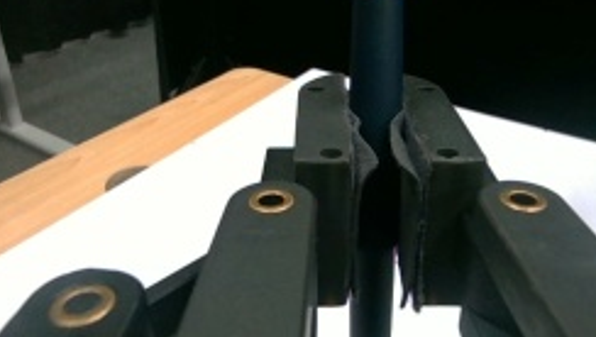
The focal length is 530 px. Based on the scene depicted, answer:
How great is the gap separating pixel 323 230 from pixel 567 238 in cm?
3.5

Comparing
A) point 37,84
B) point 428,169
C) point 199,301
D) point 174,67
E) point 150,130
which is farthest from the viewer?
point 37,84

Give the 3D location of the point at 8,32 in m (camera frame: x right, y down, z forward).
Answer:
(-1.080, -0.510, 2.007)

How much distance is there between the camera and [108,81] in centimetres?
204.0

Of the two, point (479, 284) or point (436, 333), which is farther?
point (436, 333)

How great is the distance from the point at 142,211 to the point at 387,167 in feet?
0.98

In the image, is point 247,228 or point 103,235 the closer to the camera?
point 247,228

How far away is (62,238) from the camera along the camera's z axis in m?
0.34

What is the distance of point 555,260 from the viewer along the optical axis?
0.204 ft

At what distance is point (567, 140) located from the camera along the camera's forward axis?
1.577ft

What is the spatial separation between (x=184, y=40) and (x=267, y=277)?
4.346 ft

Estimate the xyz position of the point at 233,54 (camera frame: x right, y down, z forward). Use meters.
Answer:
(-0.138, -0.246, 1.140)

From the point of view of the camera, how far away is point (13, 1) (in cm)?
193.4

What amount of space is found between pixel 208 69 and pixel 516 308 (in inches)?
48.75

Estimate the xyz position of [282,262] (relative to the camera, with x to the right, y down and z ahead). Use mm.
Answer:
(-2, 11, 63)

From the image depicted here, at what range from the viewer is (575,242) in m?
0.07

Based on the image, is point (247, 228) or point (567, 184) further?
point (567, 184)

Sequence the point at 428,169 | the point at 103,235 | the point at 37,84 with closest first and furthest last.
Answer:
the point at 428,169 → the point at 103,235 → the point at 37,84

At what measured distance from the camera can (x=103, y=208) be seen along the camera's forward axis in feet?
1.21

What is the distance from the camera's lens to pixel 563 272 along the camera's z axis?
0.06 metres

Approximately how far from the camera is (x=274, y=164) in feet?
0.31

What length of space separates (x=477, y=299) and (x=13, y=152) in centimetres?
171.0

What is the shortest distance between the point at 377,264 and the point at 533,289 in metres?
0.04
